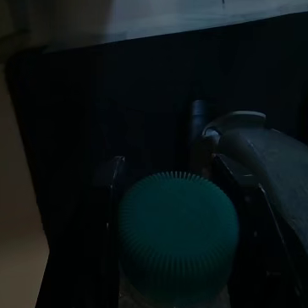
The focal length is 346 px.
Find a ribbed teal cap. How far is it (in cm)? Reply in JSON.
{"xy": [178, 232], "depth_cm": 7.3}
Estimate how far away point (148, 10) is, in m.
0.597
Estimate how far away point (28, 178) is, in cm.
67.2
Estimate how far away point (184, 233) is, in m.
0.072
